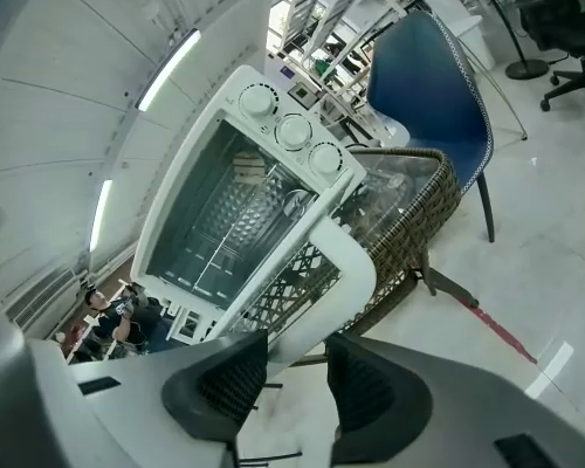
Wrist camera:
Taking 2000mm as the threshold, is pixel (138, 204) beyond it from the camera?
yes

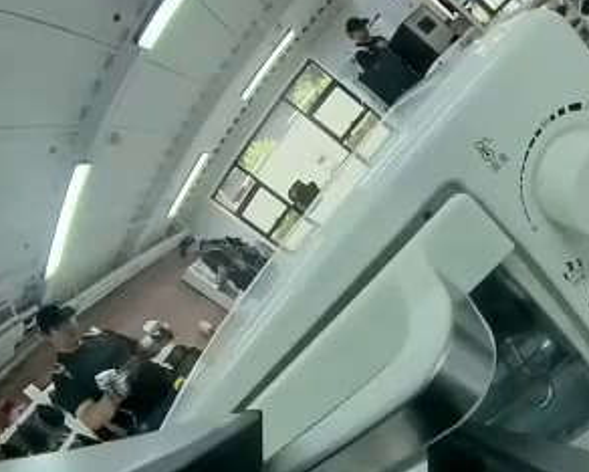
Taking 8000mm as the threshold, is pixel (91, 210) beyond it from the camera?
no

